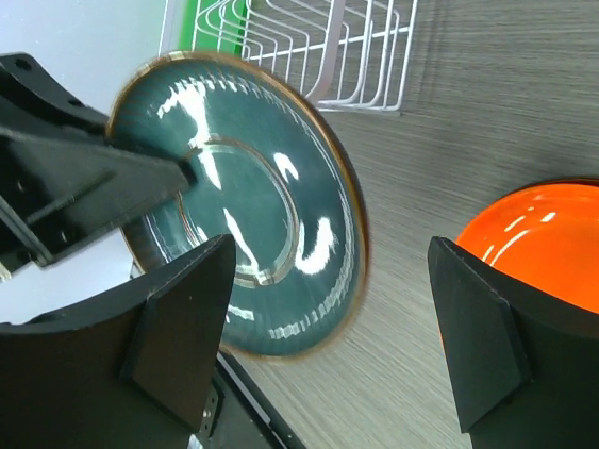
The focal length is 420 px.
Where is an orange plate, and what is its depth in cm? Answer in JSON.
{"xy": [589, 246], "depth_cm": 22.1}
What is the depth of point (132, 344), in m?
0.075
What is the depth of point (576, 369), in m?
0.056
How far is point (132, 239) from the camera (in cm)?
20.4
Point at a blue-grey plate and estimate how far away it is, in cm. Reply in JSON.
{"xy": [278, 187], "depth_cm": 16.5}
